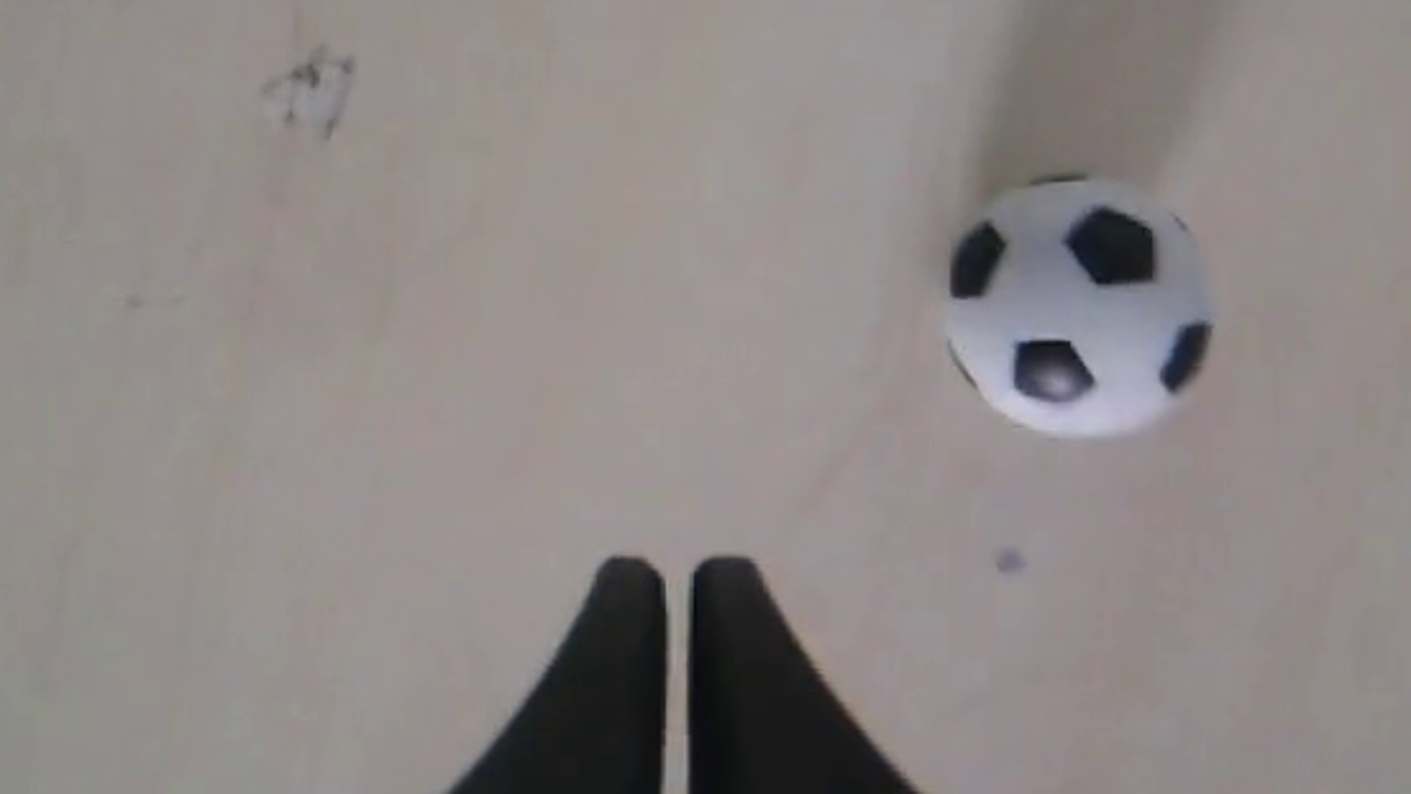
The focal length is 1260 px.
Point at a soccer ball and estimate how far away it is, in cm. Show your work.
Location: (1081, 303)
Endpoints: (946, 307), (1212, 307)
Size in pixels = 1212 - 946 = 266 px
True size ≈ 3.3 cm
Distance from the camera = focal length * true size / size in pixels = 1260 * 3.3 / 266 = 15.6 cm
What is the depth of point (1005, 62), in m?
0.189
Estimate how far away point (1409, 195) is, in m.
0.204
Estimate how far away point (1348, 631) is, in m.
0.214
